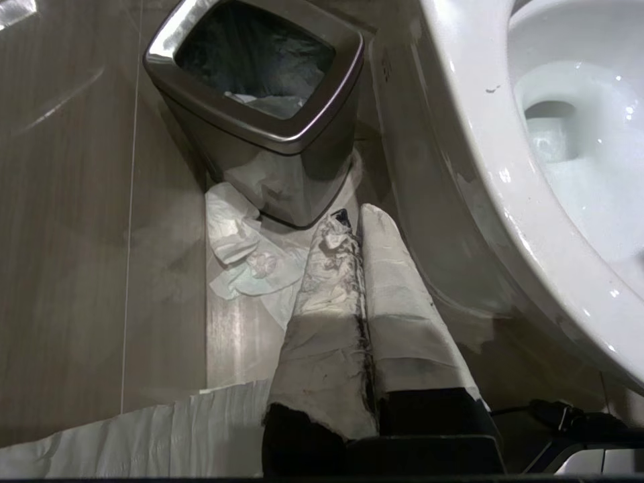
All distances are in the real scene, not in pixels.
Q: need distance the spot at x=106, y=43 to the spot at x=104, y=382
Use a full sentence.
A: A straight line from the spot at x=106, y=43 to the spot at x=104, y=382 would be 35.1 cm long.
Q: Can you estimate how far the spot at x=289, y=221 is from the spot at x=592, y=96? Use a full sentence.
A: The spot at x=592, y=96 and the spot at x=289, y=221 are 45.3 cm apart.
Q: Which of these two is further from the camera: the spot at x=615, y=298, the spot at x=289, y=221? Use a full sentence.
A: Looking at the spot at x=615, y=298 and the spot at x=289, y=221, the one further back is the spot at x=289, y=221.
Q: Which is farther away in this picture, the spot at x=106, y=43 or the spot at x=492, y=343? Use a full sentence.
A: For the spot at x=106, y=43 versus the spot at x=492, y=343, the deeper object is the spot at x=492, y=343.
Q: Tell me the distance from the viewpoint to the spot at x=592, y=96. Use a full sentence.
A: The spot at x=592, y=96 lies at roughly 51.8 cm from the camera.
Q: What is the distance between the spot at x=282, y=89 and the spot at x=492, y=343, measured point to point? Use a full sentence.
A: From the spot at x=282, y=89 to the spot at x=492, y=343 it is 50.2 cm.
Q: How far back from the lens is the spot at x=282, y=89? Use a full sentence.
A: In this image, the depth of the spot at x=282, y=89 is roughly 64.6 cm.
Q: Checking: how far is the spot at x=104, y=382 from my camera right now? Use a full sentence.
A: Relative to the camera, the spot at x=104, y=382 sits at a depth of 36.7 cm.
